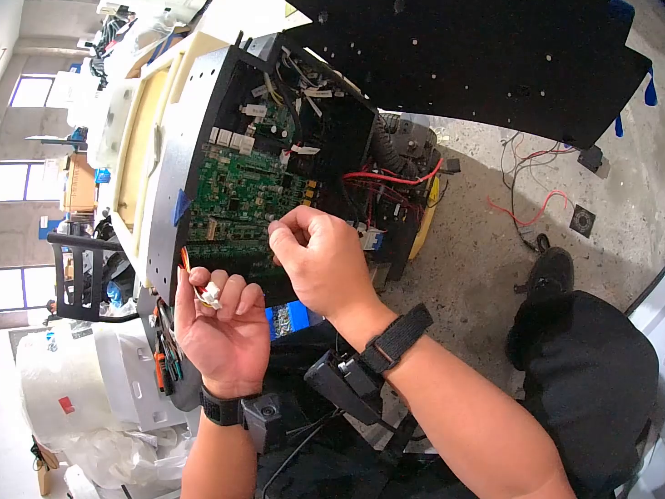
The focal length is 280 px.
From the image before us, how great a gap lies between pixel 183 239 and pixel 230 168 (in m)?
0.102

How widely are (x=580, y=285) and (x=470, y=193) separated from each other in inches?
14.19

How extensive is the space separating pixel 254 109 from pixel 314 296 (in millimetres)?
242

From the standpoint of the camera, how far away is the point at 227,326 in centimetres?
24.5

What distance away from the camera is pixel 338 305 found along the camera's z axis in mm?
213

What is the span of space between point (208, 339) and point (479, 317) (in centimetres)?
62.5

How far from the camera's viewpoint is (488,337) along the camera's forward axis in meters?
0.595

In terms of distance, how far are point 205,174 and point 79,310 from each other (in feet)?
2.609

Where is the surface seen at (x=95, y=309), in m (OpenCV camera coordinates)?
(-0.755, 0.183, 0.642)

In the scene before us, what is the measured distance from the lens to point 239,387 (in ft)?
0.728

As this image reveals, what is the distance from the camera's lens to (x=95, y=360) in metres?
0.673

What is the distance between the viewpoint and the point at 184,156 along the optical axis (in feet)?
0.736

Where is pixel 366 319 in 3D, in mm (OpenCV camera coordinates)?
(26, 52, 205)

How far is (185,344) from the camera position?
0.207 meters

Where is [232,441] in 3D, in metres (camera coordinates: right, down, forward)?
(-0.098, 0.192, 0.220)

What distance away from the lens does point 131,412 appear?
68.6 cm

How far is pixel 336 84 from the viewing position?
1.112ft

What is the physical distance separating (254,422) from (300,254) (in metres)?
0.144
